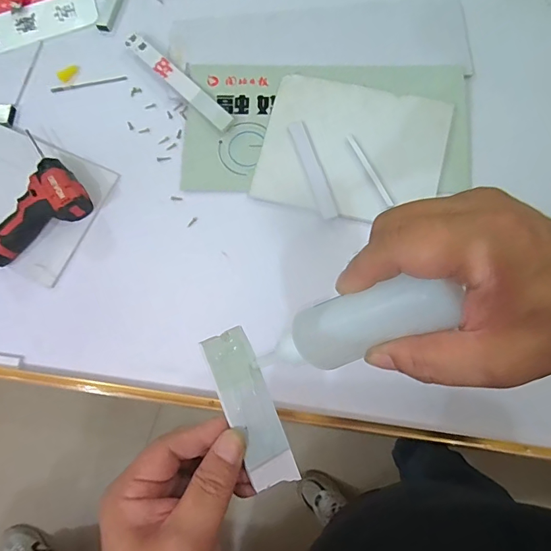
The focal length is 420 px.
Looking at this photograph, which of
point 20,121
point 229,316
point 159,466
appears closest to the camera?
point 159,466

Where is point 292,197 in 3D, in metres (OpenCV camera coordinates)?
(0.030, -0.133, 0.711)

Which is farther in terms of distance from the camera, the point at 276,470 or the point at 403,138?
the point at 403,138

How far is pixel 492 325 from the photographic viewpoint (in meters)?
0.180

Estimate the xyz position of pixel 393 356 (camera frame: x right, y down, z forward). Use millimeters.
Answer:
(59, 40, 207)

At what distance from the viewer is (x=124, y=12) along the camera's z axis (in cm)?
88.6

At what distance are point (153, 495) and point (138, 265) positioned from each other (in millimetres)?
519

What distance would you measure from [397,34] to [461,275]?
2.794ft

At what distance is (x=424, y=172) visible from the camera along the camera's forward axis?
700 millimetres

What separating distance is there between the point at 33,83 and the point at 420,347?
3.110 feet

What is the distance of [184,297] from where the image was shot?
27.97 inches

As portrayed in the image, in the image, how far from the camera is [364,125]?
0.723m

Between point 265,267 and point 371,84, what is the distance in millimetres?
385

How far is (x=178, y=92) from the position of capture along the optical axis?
2.613ft

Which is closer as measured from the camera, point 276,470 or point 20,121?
point 276,470

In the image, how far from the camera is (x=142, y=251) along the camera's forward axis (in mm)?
733

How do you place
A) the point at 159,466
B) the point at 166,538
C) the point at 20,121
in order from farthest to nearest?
1. the point at 20,121
2. the point at 159,466
3. the point at 166,538

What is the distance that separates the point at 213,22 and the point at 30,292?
623mm

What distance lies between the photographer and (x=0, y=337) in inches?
28.06

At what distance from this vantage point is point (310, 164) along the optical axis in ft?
2.355

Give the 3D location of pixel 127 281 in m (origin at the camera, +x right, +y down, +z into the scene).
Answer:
(-0.248, 0.010, 0.722)

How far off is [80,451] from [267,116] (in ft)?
4.538

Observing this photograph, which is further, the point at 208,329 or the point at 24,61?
the point at 24,61
